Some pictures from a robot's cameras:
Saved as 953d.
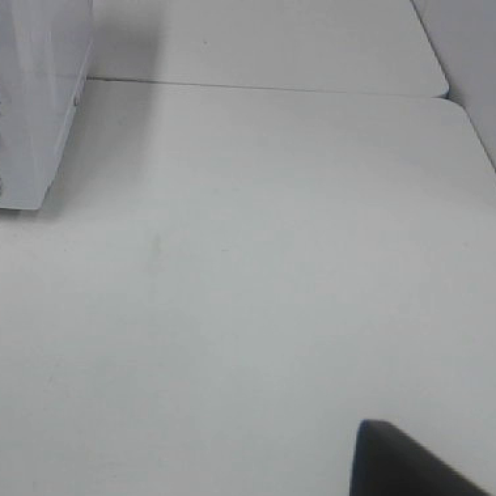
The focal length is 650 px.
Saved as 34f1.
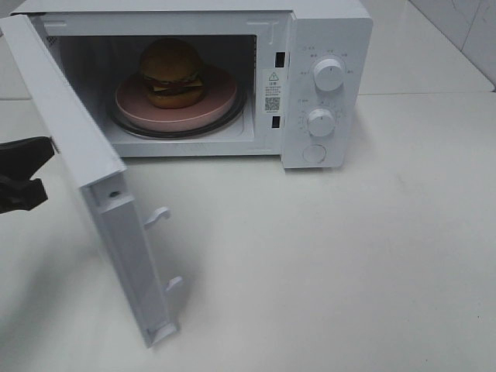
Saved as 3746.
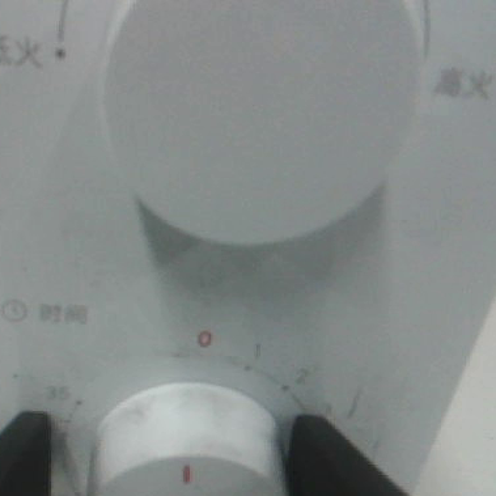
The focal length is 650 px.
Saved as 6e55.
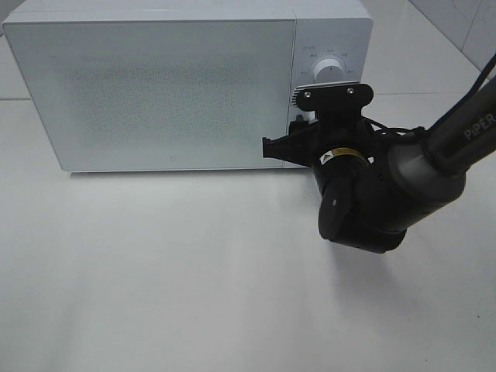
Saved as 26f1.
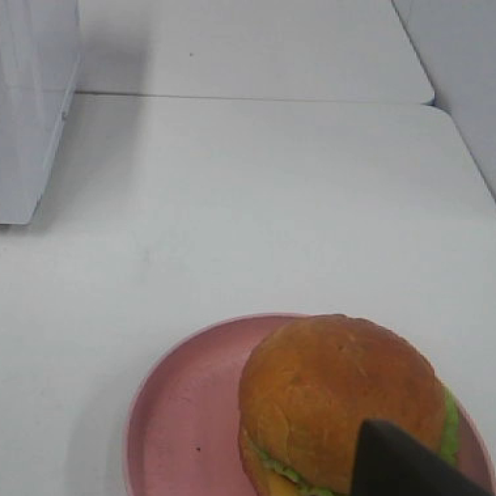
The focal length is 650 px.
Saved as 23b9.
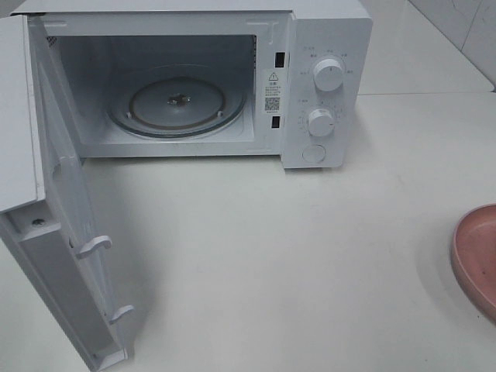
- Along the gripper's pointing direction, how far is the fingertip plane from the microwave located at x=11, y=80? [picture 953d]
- Around 36.3 centimetres
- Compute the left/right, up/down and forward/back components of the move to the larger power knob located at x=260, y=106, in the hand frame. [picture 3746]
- Right: 1.0 centimetres, up: 6.5 centimetres, back: 2.4 centimetres
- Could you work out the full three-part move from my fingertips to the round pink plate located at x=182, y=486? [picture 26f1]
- Right: 1.2 centimetres, down: 16.9 centimetres, forward: 21.2 centimetres
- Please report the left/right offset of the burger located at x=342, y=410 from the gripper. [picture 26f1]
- Right: 8.4 centimetres
